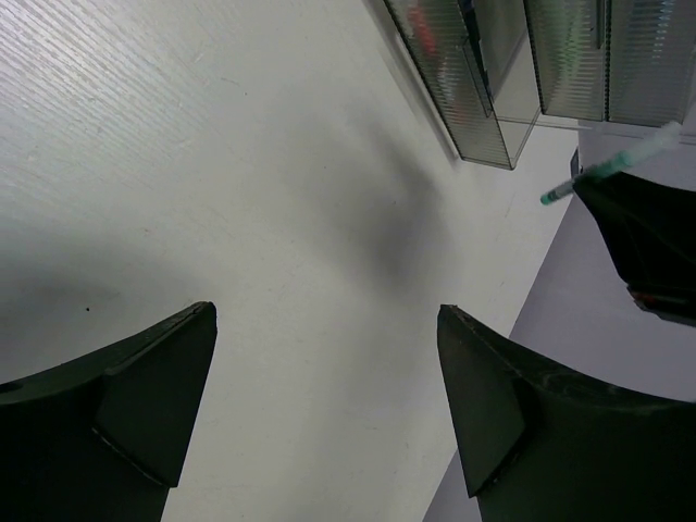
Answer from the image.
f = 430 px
Query: How far away is the green pen at pixel (609,169) from the hand's fingertips (inches)?
Result: About 8.7 inches straight-line.
